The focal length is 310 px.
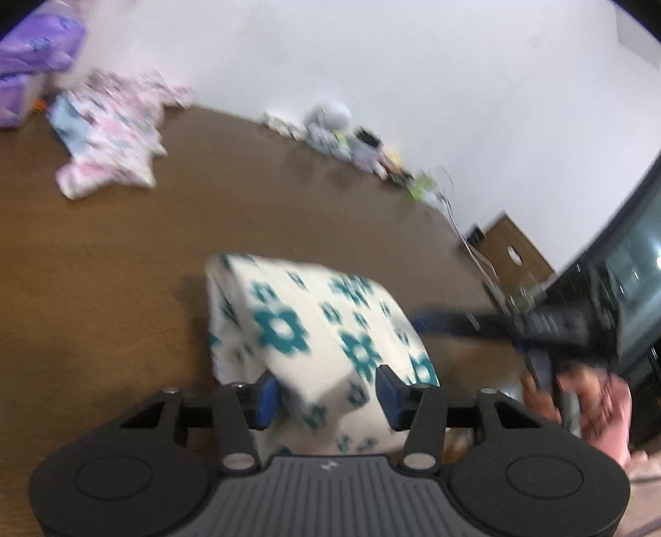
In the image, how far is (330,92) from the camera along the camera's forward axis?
0.632 m

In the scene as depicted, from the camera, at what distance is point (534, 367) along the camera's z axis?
0.217m

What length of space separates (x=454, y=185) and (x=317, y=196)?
3.202ft

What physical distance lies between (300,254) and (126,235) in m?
0.176

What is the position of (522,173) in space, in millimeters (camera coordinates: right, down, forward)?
(991, -632, 1266)

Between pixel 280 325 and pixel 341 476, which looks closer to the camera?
pixel 341 476

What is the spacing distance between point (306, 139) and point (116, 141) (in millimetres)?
536

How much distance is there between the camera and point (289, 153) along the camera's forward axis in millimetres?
541

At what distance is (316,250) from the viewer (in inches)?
13.45

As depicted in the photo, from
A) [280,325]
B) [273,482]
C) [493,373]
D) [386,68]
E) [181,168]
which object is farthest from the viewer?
[386,68]

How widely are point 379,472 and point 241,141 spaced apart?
0.532 meters

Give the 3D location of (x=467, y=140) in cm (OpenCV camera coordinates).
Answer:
(53.6, -60.9, 100.0)

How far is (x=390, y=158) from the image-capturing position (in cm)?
85.8

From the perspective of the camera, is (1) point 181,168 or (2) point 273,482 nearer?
(2) point 273,482

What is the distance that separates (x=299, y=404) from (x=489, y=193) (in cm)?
165.3

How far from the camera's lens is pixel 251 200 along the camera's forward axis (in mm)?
340

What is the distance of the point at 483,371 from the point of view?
39.6cm

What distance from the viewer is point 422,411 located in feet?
0.267

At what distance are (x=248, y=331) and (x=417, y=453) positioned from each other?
109mm

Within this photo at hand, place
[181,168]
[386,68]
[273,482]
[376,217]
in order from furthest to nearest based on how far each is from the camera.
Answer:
[386,68], [376,217], [181,168], [273,482]

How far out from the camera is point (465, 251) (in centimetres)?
82.9

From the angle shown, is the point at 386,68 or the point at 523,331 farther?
the point at 386,68

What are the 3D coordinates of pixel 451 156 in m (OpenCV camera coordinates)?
(0.474, -0.545, 1.045)
